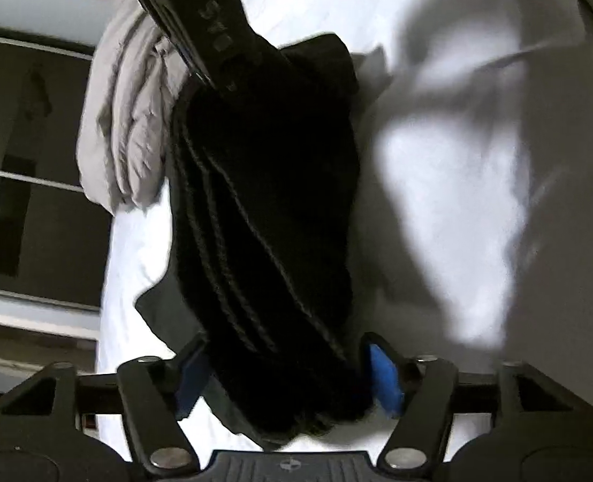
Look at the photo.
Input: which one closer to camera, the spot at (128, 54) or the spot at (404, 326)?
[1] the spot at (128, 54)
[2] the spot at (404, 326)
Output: [2]
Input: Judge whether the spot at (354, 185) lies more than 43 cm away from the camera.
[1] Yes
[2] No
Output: [2]
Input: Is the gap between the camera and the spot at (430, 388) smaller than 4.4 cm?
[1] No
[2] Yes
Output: [1]
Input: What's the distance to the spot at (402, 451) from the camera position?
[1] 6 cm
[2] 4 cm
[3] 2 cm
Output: [1]
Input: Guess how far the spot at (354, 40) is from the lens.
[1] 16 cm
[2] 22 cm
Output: [2]
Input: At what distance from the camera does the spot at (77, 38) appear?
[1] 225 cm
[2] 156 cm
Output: [1]
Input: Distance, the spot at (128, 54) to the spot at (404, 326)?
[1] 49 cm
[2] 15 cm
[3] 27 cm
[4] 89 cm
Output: [4]
